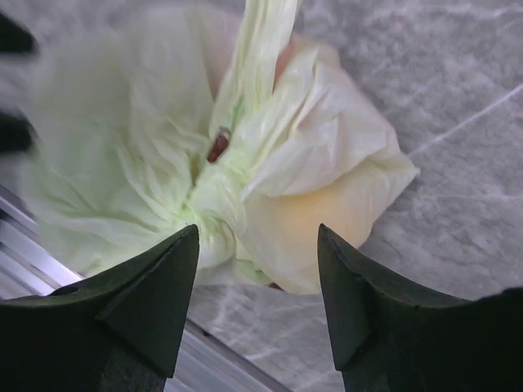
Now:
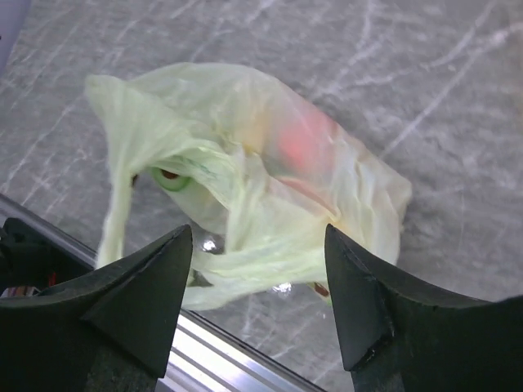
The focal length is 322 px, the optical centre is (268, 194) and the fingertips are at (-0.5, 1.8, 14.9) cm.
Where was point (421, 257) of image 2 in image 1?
[462, 273]
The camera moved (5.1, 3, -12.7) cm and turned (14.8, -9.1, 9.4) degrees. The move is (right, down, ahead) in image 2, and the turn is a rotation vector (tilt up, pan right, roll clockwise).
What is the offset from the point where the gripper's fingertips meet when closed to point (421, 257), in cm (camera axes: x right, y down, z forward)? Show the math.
In image 1: (462, 273)
Lens distortion: small
Without the rotation = (462, 273) rotated by (-14.8, 9.1, -9.4) degrees = (586, 340)
Parallax in x = 586 - 421 = 165 px
Pixels from centre = 586 - 268 = 318 px
Depth = (focal length * move right - pixels from centre * move ahead) / parallax = (322 * 5.1 - 318 * (-12.7)) / 165 = (1642.2 - (-4038.6)) / 165 = 5680.8 / 165 = 34.4 cm
Right of the camera ~ 16.5 cm
Down from the camera ~ 6.8 cm
From the fingertips = (right, down, depth) - fingertips = (16.5, 6.8, 34.4) - (-0.5, 1.8, 14.9) = (17.0, 5.0, 19.5) cm
Between the fingers? no
